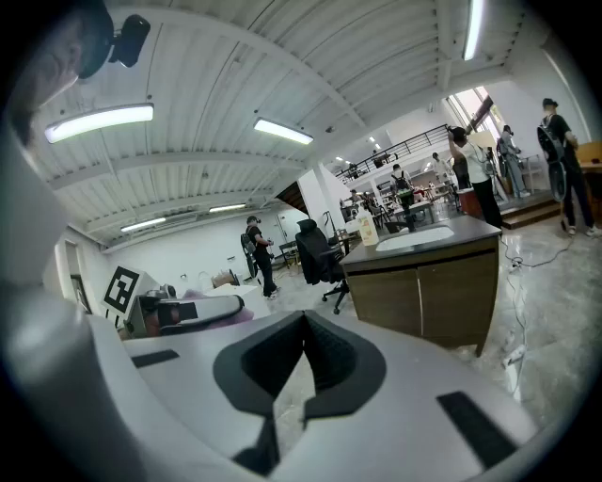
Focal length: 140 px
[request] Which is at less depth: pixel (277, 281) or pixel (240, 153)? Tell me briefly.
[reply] Pixel (240, 153), by the look of it.
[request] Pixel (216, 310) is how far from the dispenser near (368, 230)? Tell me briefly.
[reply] Estimated: 0.96 meters.
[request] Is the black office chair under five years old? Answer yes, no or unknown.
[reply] Unknown
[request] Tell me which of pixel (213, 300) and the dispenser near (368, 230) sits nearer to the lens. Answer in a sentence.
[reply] It's pixel (213, 300).
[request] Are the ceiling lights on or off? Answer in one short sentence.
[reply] The ceiling lights are on.
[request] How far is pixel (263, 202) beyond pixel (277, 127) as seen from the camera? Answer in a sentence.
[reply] I'd say 3.53 meters.
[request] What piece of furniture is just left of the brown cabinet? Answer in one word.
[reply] Chair
